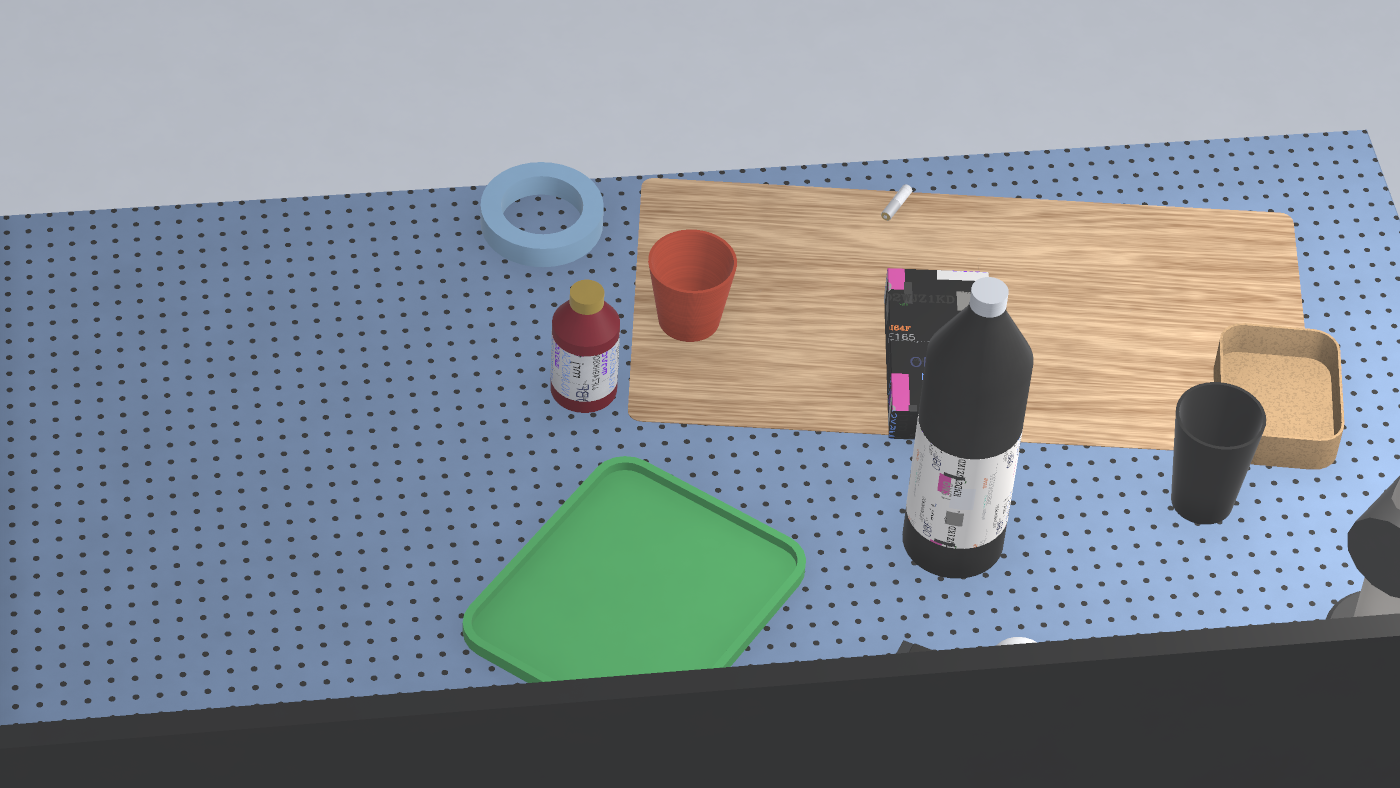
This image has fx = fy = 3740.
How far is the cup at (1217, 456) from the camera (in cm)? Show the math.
True size ≈ 12.4 cm
Opposite edges: (1214, 523), (1222, 383)
Size in the image = √((1222 - 1214)² + (523 - 383)²) = 140 px
Distance from the camera = focal length × true size / size in the image = 3740 × 12.4 / 140 = 331.3 cm
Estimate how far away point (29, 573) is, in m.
3.161
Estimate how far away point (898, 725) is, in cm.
266.2
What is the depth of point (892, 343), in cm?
333.2
